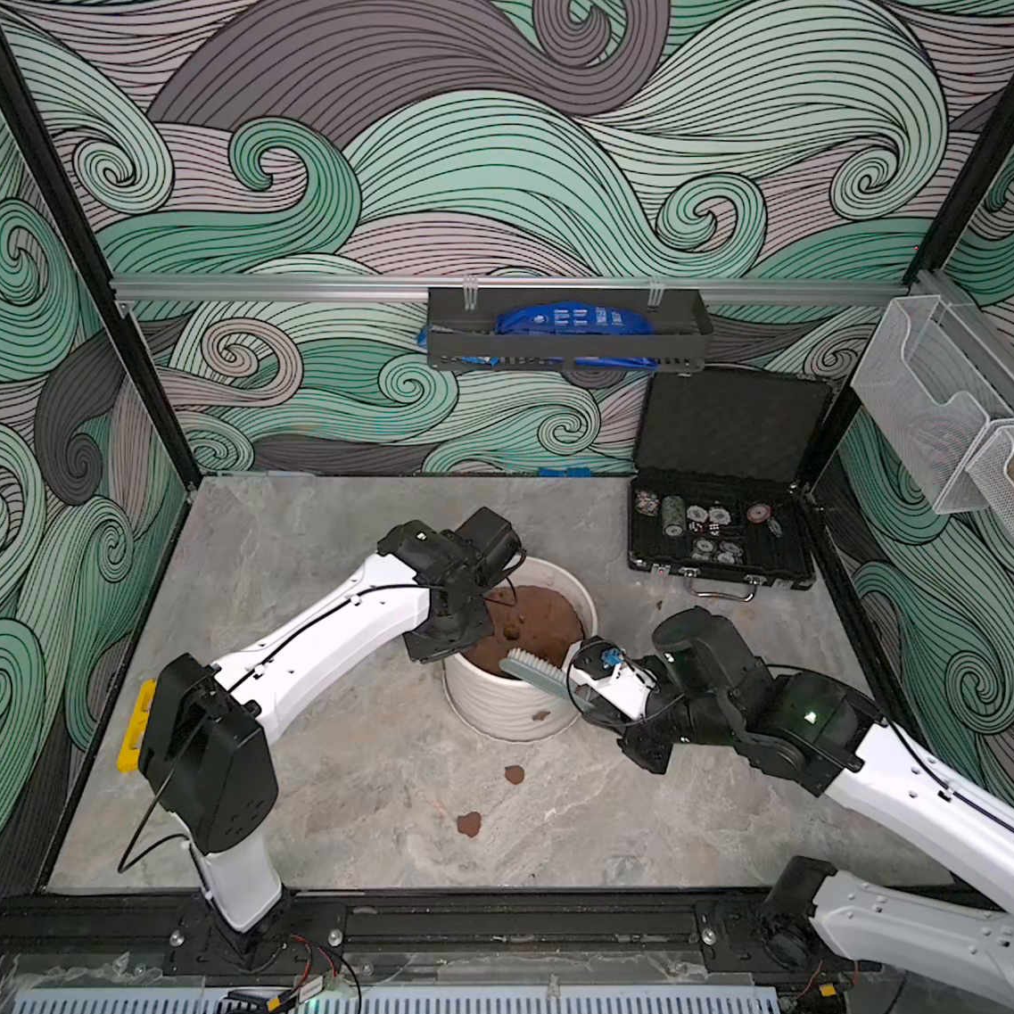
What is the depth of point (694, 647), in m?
0.54
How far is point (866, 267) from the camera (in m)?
0.97
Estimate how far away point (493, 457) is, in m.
1.24
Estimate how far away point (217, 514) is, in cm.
117.5
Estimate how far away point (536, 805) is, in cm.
84.5
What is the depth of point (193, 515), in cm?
117.7
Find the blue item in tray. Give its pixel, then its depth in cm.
(592, 318), 94.0 cm
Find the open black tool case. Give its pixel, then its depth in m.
(718, 505), 1.177 m
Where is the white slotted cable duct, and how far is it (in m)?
(27, 1007), 0.706 m
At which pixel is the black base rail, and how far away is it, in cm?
(617, 933), 75.9 cm
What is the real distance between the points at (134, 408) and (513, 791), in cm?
85.4
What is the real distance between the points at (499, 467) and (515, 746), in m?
0.56
